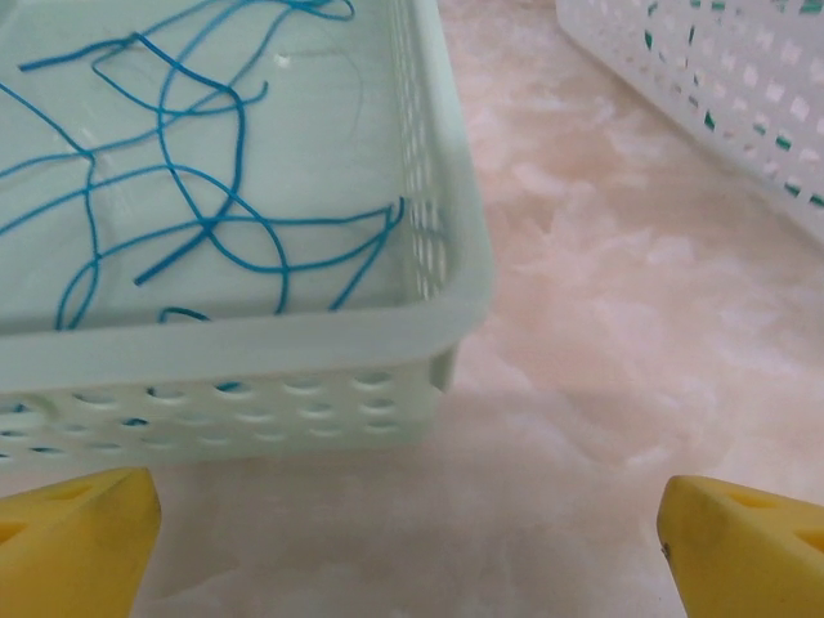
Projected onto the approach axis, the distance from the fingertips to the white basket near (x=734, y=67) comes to 5.1 inches.
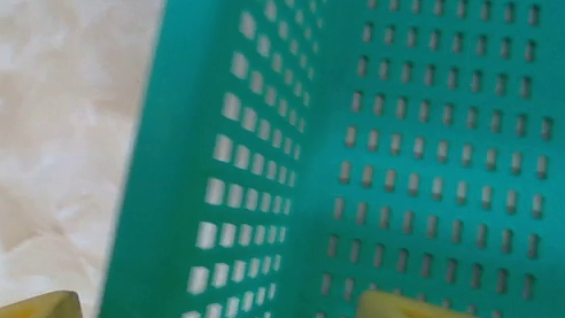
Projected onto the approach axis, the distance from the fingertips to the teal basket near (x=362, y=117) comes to 3.8 inches.
